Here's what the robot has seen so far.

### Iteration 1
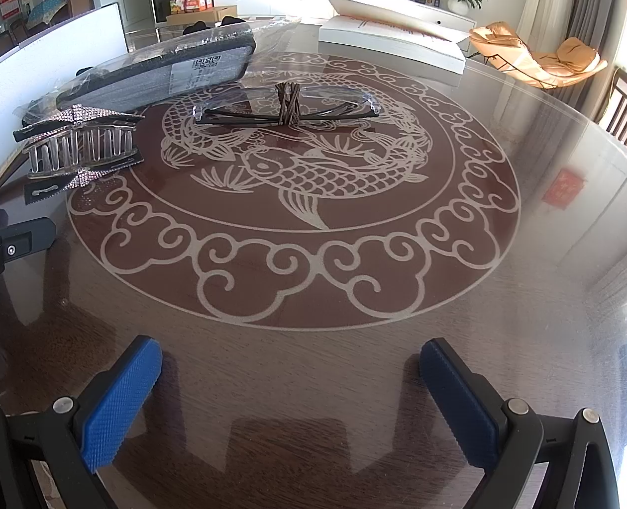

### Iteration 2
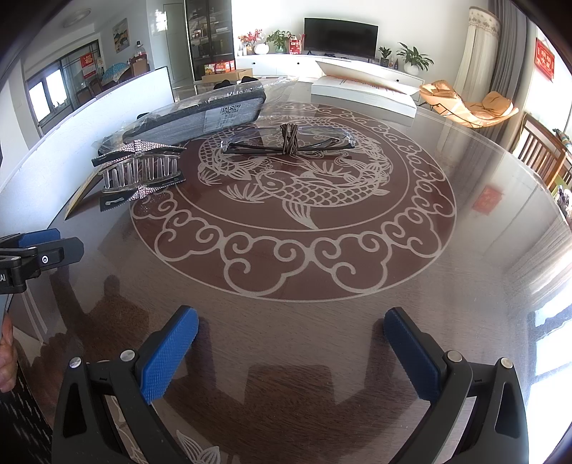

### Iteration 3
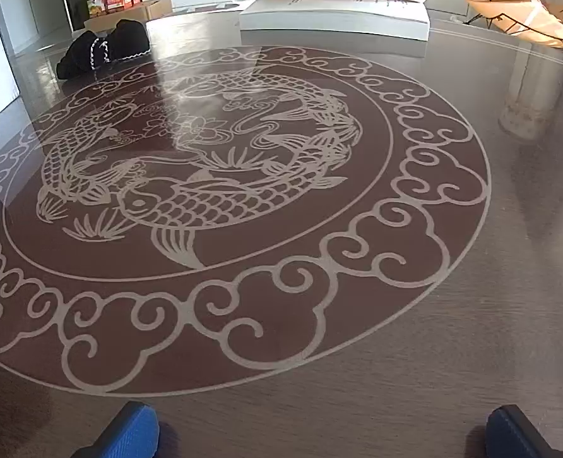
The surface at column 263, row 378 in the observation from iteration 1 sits 4.3 in from the camera.
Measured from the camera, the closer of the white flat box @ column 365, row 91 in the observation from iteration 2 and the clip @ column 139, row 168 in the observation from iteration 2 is the clip.
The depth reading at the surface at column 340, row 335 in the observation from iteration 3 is 5.0 in.
